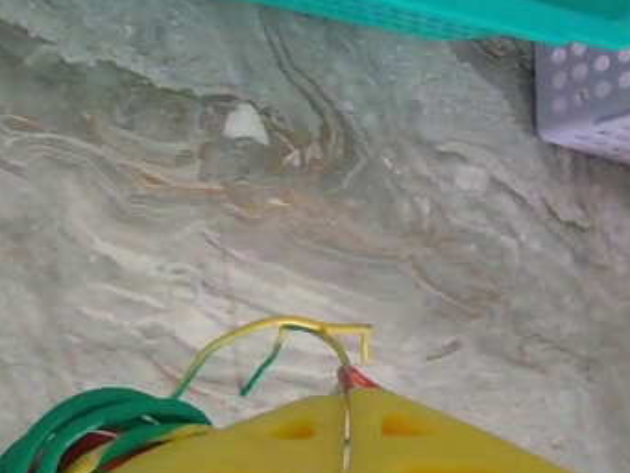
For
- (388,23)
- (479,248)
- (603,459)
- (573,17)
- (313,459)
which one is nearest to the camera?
(313,459)

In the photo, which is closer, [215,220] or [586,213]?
[215,220]

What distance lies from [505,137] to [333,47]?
118mm

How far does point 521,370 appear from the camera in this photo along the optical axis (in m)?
0.389

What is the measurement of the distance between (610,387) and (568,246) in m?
0.084

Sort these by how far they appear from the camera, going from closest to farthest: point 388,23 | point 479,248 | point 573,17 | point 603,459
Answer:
point 573,17 < point 388,23 < point 479,248 < point 603,459

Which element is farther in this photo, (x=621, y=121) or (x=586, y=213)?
(x=586, y=213)

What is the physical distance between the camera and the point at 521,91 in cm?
41.6

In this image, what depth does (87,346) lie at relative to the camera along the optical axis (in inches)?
10.98

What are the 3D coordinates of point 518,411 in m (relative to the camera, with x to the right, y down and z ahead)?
(0.106, 0.090, 0.385)

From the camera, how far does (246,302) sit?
0.314 metres

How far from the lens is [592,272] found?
16.84 inches

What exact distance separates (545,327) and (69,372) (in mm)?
252

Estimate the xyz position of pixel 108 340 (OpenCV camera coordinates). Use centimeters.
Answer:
(-7.9, 3.9, 28.3)

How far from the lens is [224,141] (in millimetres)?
317

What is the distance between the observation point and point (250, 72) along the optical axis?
1.073 feet

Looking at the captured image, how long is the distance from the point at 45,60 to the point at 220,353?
0.450 ft

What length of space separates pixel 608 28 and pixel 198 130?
18.0 cm

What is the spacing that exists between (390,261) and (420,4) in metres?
0.142

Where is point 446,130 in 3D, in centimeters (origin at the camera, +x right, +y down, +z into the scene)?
(7.0, -5.7, 38.3)

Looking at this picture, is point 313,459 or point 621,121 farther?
point 621,121

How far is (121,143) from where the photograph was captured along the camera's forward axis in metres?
0.293

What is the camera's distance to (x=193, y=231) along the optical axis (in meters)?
0.305
